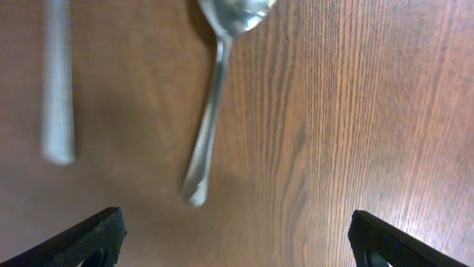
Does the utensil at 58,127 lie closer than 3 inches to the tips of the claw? No
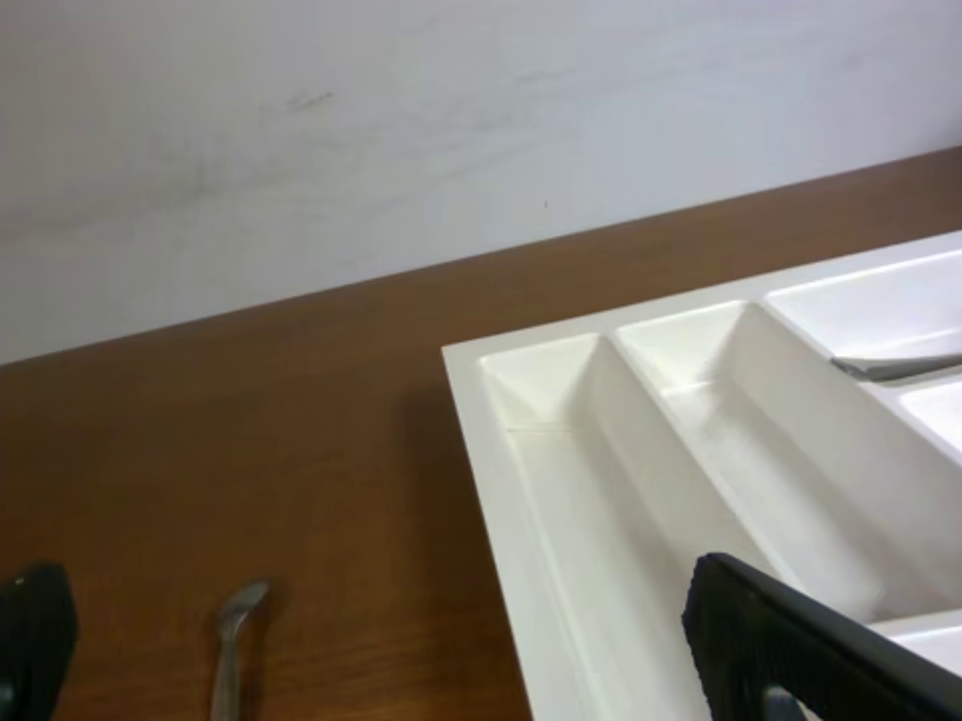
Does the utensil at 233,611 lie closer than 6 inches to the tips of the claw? No
